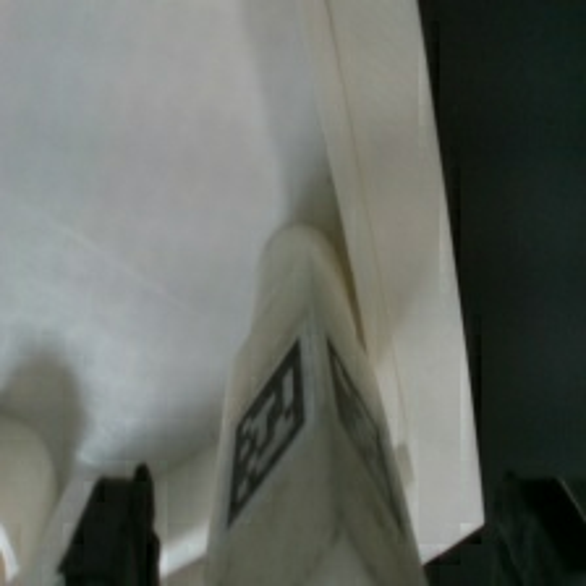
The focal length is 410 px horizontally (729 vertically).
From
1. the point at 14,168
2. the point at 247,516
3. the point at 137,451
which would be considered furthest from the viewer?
the point at 137,451

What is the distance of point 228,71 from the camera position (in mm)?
129

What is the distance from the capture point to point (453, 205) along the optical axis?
0.14 metres

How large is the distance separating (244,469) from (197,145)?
0.232 ft

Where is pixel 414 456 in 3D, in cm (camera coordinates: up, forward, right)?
(-3.0, 13.1, 3.7)

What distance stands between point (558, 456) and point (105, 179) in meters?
0.18

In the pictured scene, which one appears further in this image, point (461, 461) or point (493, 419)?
point (493, 419)

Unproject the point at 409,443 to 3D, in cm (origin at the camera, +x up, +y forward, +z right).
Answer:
(-2.7, 13.0, 3.5)

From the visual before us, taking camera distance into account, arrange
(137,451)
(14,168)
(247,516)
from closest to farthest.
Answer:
1. (247,516)
2. (14,168)
3. (137,451)

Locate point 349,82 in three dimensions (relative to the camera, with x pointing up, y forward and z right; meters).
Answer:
(0.030, 0.105, 0.013)

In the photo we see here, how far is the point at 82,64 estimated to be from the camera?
127 millimetres

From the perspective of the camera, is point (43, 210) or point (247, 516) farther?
point (43, 210)

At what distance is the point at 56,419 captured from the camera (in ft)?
0.49

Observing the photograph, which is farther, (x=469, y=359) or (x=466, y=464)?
(x=469, y=359)

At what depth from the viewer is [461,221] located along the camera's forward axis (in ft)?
0.48

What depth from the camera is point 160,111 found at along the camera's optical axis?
0.428ft

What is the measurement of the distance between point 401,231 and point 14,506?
131 millimetres

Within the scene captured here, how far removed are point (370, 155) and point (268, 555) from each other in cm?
6.6

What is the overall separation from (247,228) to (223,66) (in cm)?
3.0

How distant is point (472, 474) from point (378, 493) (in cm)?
7.1

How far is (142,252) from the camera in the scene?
0.457 ft

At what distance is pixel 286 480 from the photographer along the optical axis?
0.07 metres

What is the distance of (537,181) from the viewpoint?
0.469 ft
